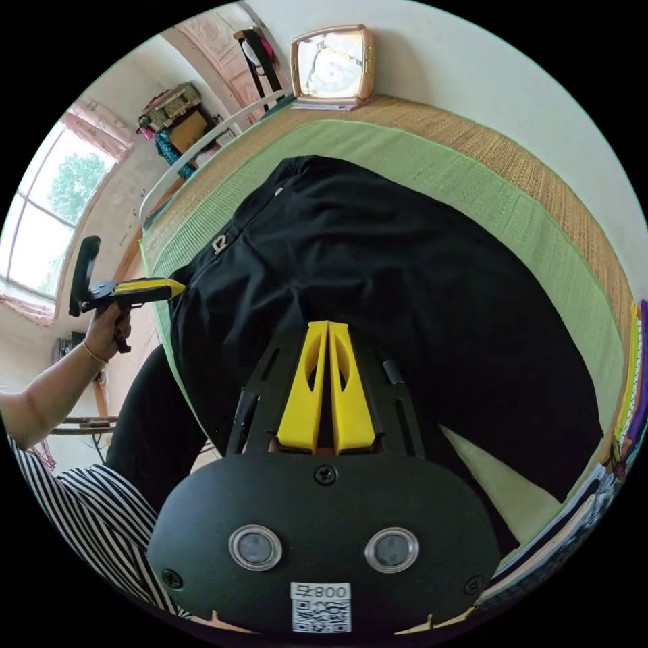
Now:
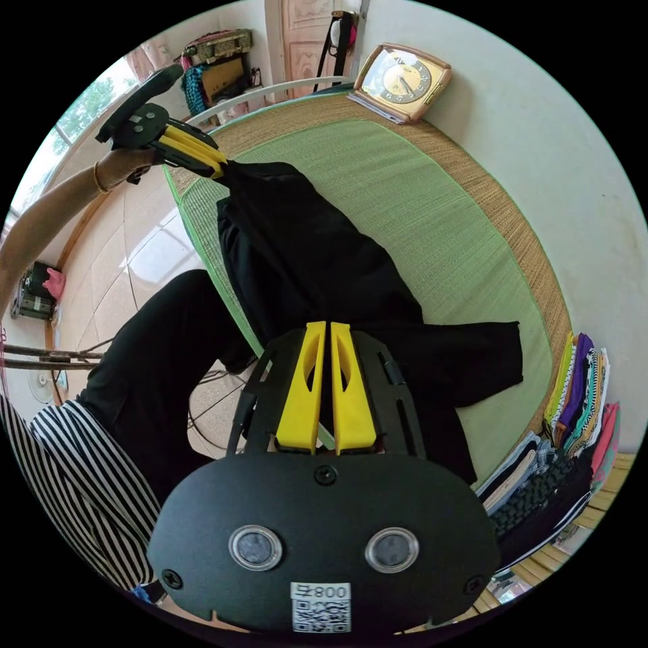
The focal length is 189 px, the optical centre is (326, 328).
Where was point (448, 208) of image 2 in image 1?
[438, 179]
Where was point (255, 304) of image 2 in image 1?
[199, 394]
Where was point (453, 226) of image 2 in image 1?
[453, 203]
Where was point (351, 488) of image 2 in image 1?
on the gripper
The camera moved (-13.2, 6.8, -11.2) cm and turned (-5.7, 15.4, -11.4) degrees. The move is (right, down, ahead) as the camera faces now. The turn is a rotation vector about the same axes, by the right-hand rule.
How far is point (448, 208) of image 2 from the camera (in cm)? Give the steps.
In image 1: (438, 179)
Lens distortion: too large to triangulate
Estimated depth ≈ 33.9 cm
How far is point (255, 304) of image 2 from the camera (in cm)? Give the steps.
In image 1: (199, 394)
Lens distortion: too large to triangulate
Estimated depth ≈ 28.1 cm
